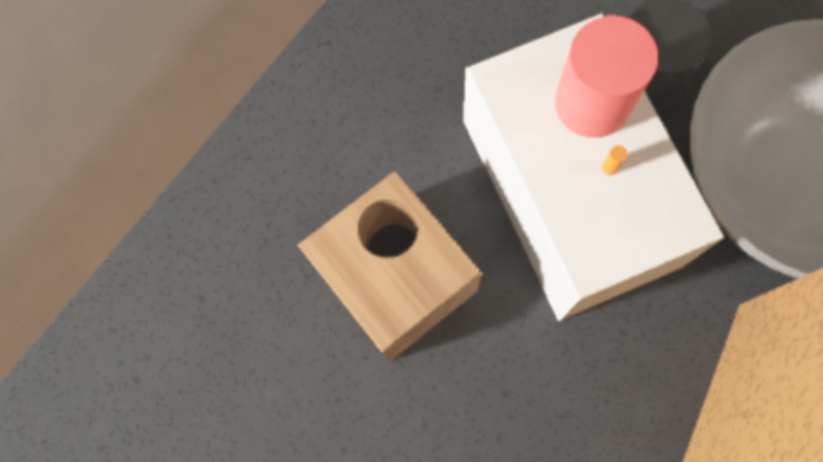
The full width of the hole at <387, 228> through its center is 29 millimetres.
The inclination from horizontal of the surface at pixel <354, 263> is 0 deg.
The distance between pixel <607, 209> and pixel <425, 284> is 90 millimetres.
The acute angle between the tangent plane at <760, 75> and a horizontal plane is 54 deg.
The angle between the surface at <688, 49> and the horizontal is 0 deg.
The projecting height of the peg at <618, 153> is 18 millimetres.
